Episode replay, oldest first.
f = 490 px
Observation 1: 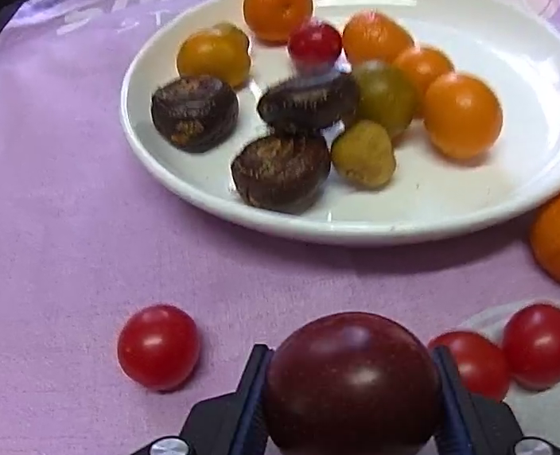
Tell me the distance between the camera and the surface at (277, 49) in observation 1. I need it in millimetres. 300
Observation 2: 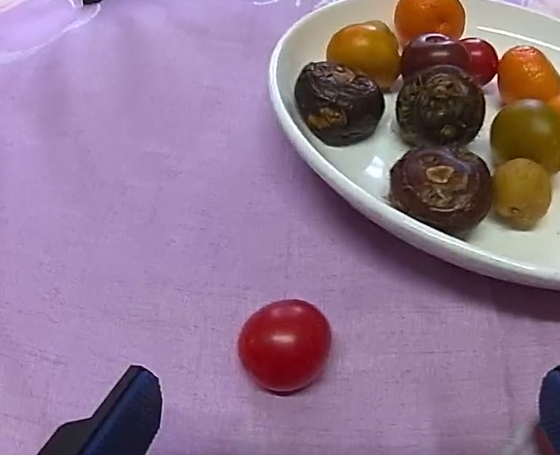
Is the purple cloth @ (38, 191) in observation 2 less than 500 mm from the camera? yes
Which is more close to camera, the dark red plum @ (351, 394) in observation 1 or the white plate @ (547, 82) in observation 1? dark red plum
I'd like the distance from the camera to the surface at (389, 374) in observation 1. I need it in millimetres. 92
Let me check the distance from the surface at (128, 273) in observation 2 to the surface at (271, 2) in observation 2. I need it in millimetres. 245
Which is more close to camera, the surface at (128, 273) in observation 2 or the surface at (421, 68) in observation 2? surface at (128, 273) in observation 2
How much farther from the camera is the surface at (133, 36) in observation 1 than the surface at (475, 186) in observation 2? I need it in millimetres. 161
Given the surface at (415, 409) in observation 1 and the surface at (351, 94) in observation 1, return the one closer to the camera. surface at (415, 409) in observation 1
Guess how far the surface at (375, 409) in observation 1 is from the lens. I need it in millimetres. 89
